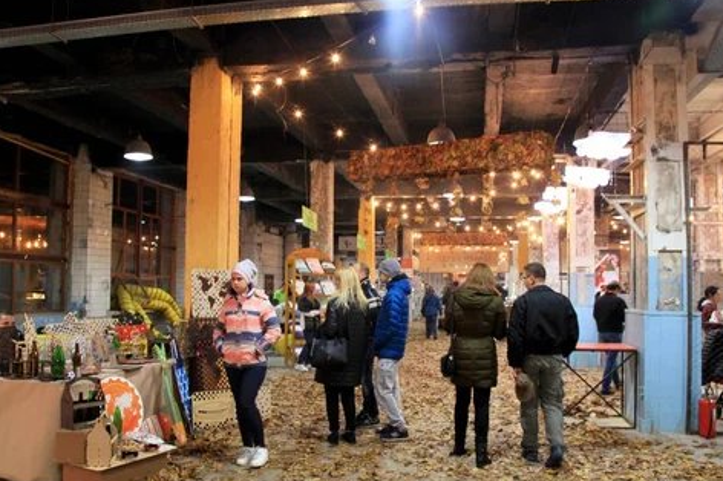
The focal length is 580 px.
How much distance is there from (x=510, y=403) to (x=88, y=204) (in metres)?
9.77

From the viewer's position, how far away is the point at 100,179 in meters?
13.3

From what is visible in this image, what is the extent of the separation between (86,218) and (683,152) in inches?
450

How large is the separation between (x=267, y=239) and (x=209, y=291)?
17673 millimetres

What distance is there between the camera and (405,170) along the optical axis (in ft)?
33.4

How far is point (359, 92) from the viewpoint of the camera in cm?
1115

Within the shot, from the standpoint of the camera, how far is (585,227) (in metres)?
12.0

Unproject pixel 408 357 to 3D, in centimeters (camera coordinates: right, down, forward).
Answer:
(111, 279, 1376)

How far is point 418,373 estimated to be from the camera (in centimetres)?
1124

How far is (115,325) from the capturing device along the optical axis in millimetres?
6244

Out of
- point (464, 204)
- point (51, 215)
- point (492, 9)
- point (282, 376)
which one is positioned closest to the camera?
point (492, 9)

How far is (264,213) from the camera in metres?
23.5

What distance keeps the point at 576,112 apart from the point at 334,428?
27.9 feet

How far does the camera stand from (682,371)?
21.1 ft

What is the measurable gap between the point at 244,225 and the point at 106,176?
841 centimetres

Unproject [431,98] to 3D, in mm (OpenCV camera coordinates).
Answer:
(1355, -2740, 11380)

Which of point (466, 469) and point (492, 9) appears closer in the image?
point (466, 469)

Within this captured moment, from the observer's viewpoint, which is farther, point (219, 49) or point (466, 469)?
point (219, 49)

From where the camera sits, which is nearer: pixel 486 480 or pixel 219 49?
pixel 486 480

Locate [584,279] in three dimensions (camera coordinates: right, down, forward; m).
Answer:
(4.69, 0.82, 12.16)

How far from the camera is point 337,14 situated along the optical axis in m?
6.98

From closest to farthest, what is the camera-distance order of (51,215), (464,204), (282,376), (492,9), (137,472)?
(137,472) → (492,9) → (282,376) → (51,215) → (464,204)

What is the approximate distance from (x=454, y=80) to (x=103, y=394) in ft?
25.3
